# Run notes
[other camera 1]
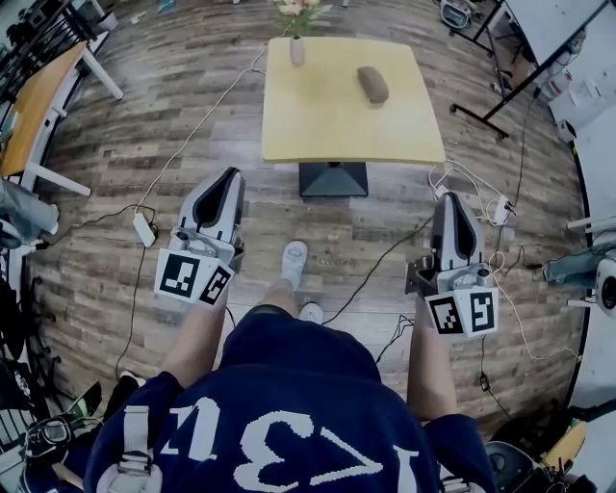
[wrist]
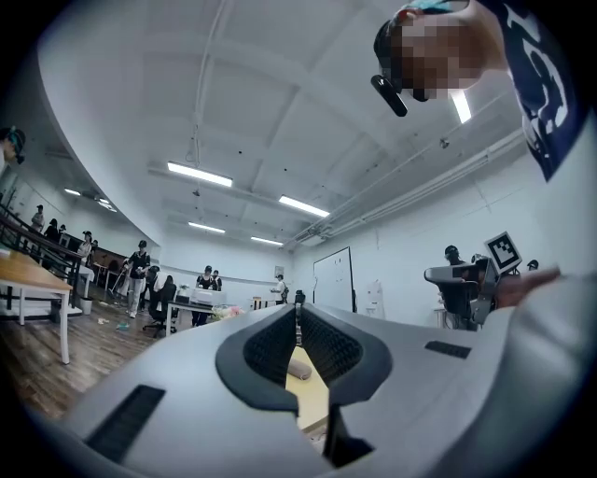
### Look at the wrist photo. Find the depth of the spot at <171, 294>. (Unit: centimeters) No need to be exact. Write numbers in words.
One hundred eighty-four centimetres.

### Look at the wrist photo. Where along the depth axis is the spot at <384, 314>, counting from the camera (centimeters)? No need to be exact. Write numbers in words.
Two hundred sixty-one centimetres.

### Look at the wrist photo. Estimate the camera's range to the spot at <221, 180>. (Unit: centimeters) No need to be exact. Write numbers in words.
Two hundred twenty-two centimetres.

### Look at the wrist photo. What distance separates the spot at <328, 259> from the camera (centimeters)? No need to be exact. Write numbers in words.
Two hundred thirty-seven centimetres.

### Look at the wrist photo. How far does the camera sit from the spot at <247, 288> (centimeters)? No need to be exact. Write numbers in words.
Five hundred forty-nine centimetres.

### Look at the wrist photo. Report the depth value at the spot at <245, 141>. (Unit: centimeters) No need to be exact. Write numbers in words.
Two hundred forty-three centimetres.

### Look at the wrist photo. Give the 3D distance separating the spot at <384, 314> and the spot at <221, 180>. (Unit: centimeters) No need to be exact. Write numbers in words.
Four hundred twenty-nine centimetres.

